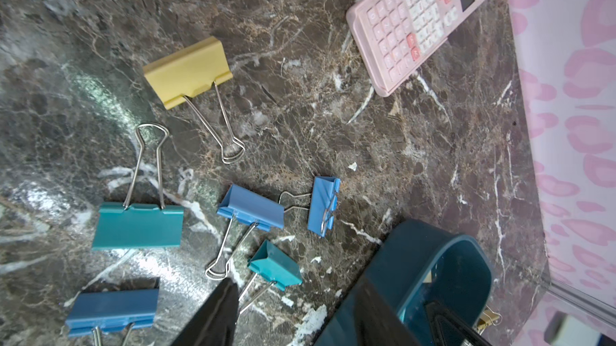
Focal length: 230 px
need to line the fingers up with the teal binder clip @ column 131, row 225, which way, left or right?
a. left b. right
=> a.
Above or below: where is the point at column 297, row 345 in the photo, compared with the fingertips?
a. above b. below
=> b.
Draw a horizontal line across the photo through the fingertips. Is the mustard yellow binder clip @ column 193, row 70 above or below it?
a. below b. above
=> b.
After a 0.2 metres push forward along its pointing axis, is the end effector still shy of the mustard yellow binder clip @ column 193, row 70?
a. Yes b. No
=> b.
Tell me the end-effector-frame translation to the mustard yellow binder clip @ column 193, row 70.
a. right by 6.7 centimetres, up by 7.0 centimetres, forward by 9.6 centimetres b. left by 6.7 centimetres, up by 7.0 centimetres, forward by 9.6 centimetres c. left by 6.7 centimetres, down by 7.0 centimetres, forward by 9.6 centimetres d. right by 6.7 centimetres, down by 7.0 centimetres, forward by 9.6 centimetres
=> b.
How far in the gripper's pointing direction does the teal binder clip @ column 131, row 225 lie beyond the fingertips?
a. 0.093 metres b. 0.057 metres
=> b.
